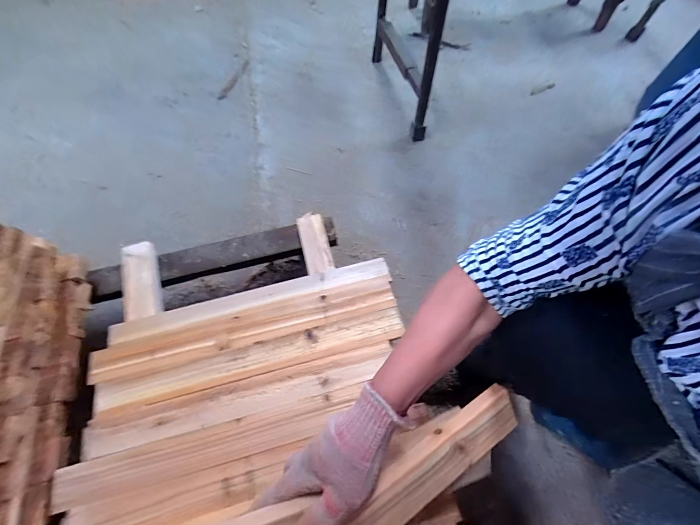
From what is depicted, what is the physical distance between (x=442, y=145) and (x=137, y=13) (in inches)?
48.02

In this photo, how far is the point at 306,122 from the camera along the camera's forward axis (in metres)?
0.958

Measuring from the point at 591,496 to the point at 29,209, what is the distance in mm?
1415

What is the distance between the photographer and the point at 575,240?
23.3 cm

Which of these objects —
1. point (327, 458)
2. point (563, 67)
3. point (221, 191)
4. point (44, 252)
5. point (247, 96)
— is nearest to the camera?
point (327, 458)

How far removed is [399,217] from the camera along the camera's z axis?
81.8 cm

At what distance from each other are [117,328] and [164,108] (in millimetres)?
769

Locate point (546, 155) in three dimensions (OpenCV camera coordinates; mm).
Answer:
(609, -330, 937)

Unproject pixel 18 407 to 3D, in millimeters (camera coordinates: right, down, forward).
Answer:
(-442, 194, 404)

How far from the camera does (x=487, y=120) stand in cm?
101.1

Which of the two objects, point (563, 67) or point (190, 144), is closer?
point (190, 144)

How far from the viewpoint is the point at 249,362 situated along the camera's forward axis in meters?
0.487

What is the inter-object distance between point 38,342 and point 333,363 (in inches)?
17.08

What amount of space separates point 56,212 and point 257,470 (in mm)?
838

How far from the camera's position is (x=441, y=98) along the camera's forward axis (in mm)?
973

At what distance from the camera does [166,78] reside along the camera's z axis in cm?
99.8

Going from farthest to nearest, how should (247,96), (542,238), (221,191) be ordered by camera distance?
1. (247,96)
2. (221,191)
3. (542,238)

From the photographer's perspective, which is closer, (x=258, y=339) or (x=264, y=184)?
(x=258, y=339)

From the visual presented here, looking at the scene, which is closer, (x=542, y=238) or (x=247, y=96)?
(x=542, y=238)

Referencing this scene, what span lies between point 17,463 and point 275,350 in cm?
33.8

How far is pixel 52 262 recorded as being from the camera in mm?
504

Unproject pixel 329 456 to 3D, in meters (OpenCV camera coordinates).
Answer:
(-0.019, 0.183, 0.287)

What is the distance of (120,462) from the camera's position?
42.7 centimetres
